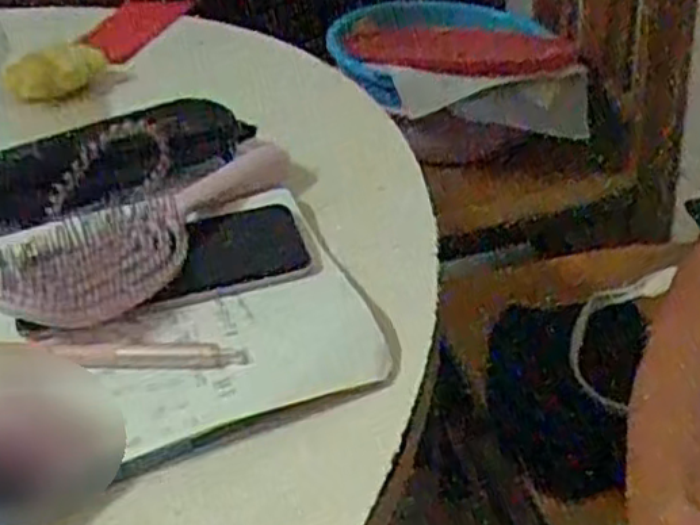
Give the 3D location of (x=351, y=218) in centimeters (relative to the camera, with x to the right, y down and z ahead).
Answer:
(0.1, -2.9, 57.3)

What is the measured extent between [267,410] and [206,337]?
0.057 m

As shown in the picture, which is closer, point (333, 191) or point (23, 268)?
point (23, 268)

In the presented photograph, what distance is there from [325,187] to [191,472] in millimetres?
254

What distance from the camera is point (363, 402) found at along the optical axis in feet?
1.369

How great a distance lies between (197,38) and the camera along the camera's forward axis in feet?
2.821

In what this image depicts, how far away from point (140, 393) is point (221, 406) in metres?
0.041

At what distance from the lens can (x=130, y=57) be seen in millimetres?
787

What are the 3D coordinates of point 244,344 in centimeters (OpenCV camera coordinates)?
(-5.3, 4.1, 44.2)

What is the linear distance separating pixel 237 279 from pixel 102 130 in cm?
15.4

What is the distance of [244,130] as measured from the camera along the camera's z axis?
57.8 cm

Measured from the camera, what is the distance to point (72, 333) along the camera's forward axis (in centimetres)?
43.4

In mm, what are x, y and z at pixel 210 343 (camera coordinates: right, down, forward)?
(-69, 40, 439)

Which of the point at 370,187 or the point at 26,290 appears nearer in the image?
the point at 26,290

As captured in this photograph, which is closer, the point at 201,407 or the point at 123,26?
the point at 201,407

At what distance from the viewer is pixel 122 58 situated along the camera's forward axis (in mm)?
782

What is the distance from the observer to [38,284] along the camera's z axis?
44.3 centimetres

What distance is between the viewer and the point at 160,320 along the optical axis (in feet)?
1.486

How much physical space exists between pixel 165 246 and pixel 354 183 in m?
0.153

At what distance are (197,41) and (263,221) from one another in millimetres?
393

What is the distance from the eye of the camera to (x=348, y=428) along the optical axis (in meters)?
0.406

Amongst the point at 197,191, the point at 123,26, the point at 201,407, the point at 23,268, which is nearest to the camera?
the point at 201,407

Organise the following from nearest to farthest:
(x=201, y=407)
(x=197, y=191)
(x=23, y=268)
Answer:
1. (x=201, y=407)
2. (x=23, y=268)
3. (x=197, y=191)
